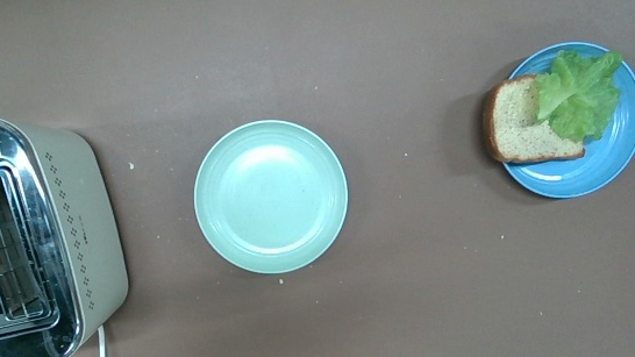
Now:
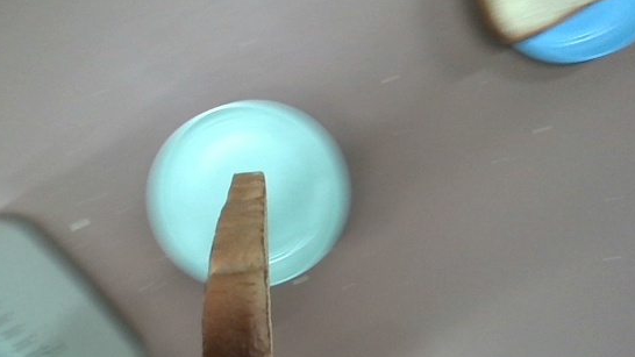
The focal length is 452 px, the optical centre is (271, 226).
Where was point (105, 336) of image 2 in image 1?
[115, 255]
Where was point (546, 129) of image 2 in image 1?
[507, 238]
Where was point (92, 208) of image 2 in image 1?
[146, 157]
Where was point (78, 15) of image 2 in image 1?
[204, 18]
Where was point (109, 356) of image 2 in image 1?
[113, 270]
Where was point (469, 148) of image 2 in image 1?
[447, 229]
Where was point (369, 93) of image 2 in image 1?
[388, 158]
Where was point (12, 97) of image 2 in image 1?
[128, 52]
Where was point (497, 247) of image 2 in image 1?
[443, 317]
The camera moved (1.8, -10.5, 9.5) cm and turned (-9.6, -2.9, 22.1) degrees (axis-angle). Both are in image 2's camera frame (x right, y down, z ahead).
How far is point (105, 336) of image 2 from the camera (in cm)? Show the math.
Same point in image 1: (115, 255)
Lens distortion: small
With the camera's turn undone = (115, 255) rotated by (9.6, 2.9, -22.1) degrees = (148, 232)
Shift in y = 232 - 336 = -104 px
Pixels from centre = 232 - 226 = 6 px
Depth = (focal length · move down - pixels from centre · move ahead) / shift = (452 · (-10.5) - 6 · 9.5) / (-104) = (-4746 - 57) / (-104) = -4803 / (-104) = 46.2 cm
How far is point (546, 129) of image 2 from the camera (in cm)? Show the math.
Same point in image 1: (507, 238)
Lens distortion: small
With the camera's turn undone = (507, 238) rotated by (9.6, 2.9, -22.1) degrees = (515, 63)
Shift in y = 63 - 129 = -66 px
Pixels from centre = 63 - 226 = -163 px
Depth = (focal length · move down - pixels from centre · move ahead) / shift = (452 · (-10.5) - (-163) · 9.5) / (-66) = (-4746 - (-1548.5)) / (-66) = -3197.5 / (-66) = 48.4 cm
